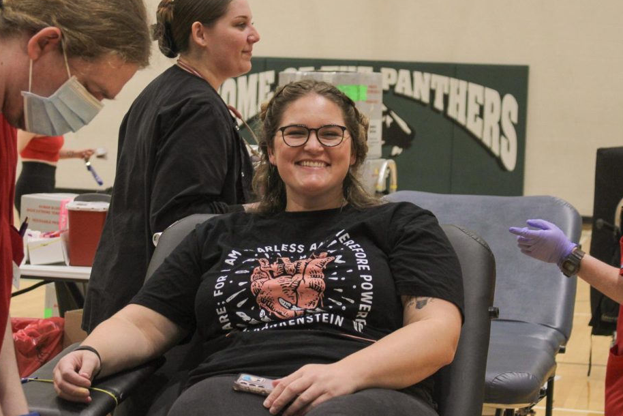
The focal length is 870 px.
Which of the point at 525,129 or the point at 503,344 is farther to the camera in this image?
the point at 525,129

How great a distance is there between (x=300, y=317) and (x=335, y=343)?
0.10 meters

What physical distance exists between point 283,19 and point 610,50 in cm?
302

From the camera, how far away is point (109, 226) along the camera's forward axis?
2.21m

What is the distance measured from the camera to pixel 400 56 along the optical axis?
26.6 feet

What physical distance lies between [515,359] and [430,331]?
0.68m

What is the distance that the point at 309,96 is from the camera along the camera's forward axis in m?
1.95

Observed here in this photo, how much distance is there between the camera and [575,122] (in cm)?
780

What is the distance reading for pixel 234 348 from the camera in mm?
1755

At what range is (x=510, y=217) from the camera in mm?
2733

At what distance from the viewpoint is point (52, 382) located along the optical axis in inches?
64.0

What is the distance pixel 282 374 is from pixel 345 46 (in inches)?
269

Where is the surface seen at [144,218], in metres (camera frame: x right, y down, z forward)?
(-0.41, 0.03, 2.15)

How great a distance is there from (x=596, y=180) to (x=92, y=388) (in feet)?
11.1

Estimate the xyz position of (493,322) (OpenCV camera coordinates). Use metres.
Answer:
(0.56, 0.35, 2.68)

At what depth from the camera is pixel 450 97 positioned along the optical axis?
794 cm

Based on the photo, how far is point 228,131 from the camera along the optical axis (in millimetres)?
2120

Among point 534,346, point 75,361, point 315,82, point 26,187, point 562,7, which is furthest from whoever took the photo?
point 562,7

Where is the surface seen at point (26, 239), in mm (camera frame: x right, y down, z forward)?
(-939, 102, 2874)

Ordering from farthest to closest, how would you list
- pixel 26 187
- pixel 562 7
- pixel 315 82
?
pixel 562 7 > pixel 26 187 > pixel 315 82

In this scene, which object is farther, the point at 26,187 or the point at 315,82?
the point at 26,187

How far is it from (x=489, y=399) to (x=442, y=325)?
1.86 ft

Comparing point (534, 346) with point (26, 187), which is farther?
point (26, 187)
